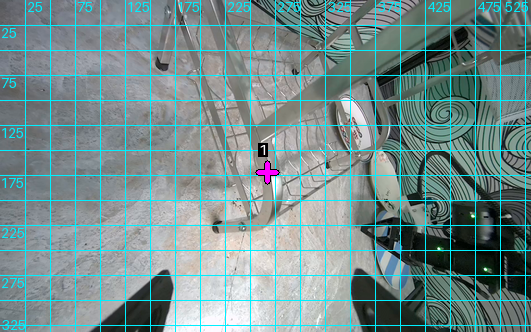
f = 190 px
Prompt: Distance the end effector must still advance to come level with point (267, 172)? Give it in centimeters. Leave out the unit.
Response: 6.3

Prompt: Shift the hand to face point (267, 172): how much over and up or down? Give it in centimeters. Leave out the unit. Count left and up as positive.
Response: (-0.5, 2.3)

